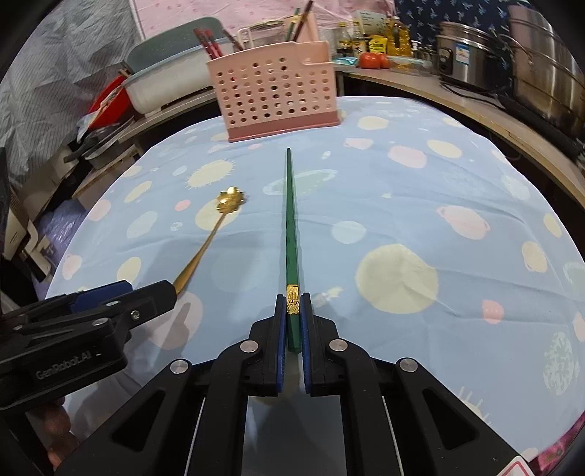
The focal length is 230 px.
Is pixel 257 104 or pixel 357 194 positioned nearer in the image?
pixel 357 194

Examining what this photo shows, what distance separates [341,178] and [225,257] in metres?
0.13

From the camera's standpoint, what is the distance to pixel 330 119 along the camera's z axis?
1.038 ft

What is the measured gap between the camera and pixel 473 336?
94 mm

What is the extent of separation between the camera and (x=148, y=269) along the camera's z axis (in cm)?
17.1

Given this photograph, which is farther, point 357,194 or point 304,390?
point 357,194

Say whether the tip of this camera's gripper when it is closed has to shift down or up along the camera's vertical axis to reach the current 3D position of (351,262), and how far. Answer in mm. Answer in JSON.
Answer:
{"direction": "up", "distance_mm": 26}

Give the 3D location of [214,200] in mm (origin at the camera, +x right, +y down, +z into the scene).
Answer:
(-82, -47, 221)

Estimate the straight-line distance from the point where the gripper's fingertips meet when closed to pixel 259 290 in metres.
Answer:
0.03

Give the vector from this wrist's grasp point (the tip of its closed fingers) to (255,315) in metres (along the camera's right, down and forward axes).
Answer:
(-0.024, 0.005, 0.002)

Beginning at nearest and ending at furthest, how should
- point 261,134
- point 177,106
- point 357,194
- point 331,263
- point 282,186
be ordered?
point 331,263
point 357,194
point 282,186
point 261,134
point 177,106

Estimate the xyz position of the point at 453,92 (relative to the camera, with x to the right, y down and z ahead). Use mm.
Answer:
(432, -416, 390)

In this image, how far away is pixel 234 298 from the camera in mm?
141

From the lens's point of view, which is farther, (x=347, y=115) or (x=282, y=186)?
(x=347, y=115)

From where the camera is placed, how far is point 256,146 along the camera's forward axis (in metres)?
0.30

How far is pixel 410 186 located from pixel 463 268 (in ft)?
0.32

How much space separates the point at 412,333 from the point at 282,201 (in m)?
0.15

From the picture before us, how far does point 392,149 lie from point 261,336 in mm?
258

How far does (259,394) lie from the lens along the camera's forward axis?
62 mm

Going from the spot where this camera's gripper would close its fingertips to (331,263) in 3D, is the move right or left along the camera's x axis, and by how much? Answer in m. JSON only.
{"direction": "right", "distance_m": 0.023}

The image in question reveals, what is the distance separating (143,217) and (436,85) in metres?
0.79

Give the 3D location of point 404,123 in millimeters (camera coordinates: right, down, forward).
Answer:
(182, -201, 301)

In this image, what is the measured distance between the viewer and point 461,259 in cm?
13.0

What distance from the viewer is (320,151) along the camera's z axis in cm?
25.6

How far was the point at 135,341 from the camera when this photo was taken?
0.12 meters

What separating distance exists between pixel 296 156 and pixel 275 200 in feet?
0.29

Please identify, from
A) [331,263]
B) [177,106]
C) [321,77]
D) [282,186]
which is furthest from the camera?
[177,106]
